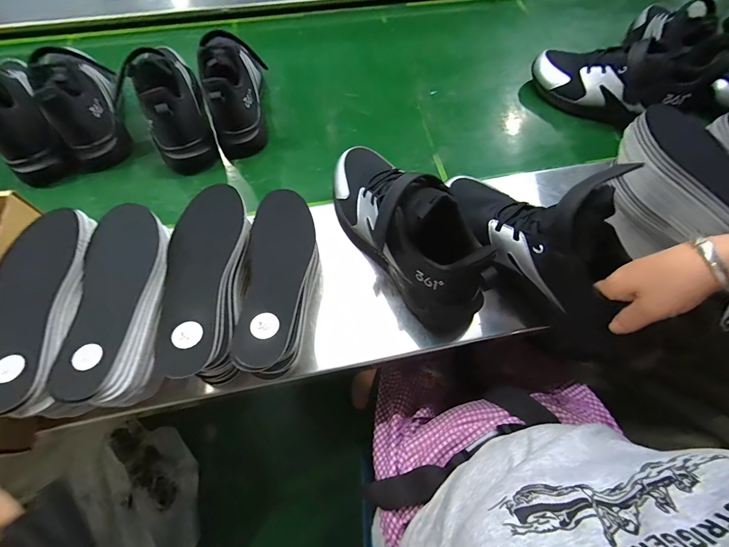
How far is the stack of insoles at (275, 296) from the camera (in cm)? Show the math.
Opposite edges: (295, 191), (263, 378)
Real size ≈ 21.4 cm
Apparent size = √((295 - 263)² + (378 - 191)²) = 190 px
Focal length ≈ 330 px
Depth = focal length · real size / apparent size = 330 · 21.4 / 190 = 37.2 cm
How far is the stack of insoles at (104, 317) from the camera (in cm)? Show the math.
Opposite edges: (144, 206), (83, 404)
Real size ≈ 21.9 cm
Apparent size = √((144 - 83)² + (404 - 206)²) = 207 px
Depth = focal length · real size / apparent size = 330 · 21.9 / 207 = 34.9 cm
